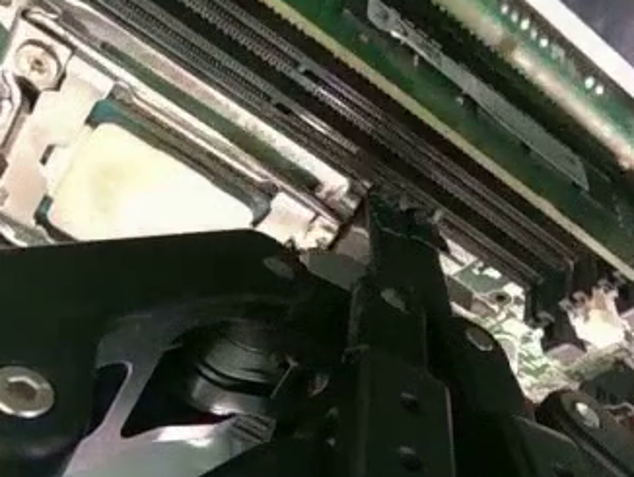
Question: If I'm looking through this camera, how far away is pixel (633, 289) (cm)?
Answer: 15.0 centimeters.

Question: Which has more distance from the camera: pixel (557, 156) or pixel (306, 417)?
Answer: Pixel (557, 156).

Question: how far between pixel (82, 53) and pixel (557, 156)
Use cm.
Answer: 9.1 centimeters.

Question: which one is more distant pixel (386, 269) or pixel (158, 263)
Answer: Pixel (386, 269).

